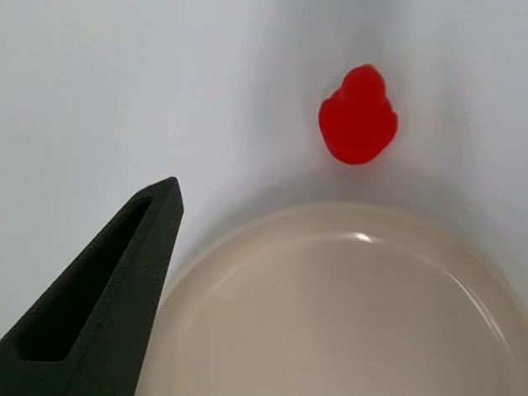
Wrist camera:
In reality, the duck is 4.6 cm wide.
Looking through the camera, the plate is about 29.4 cm away.
